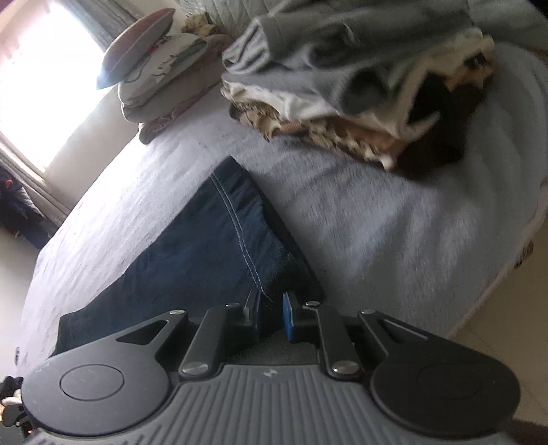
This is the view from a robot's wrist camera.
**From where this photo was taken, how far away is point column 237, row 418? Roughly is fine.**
4 cm

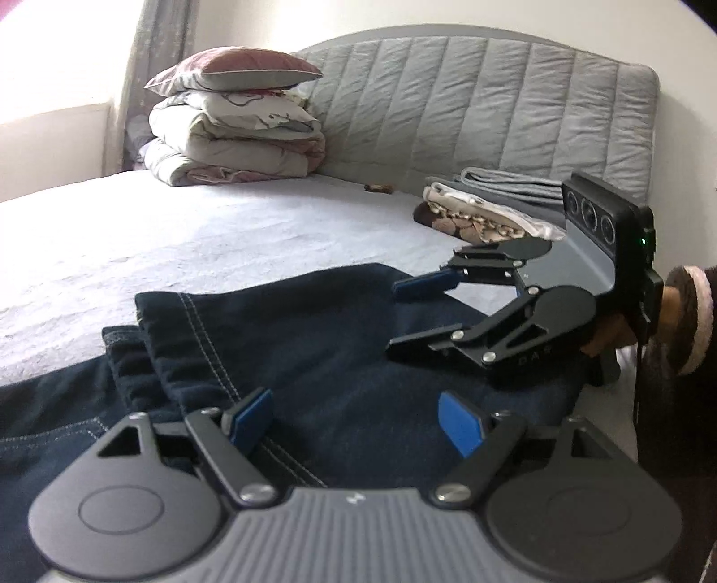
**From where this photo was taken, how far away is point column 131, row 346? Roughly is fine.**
15 cm

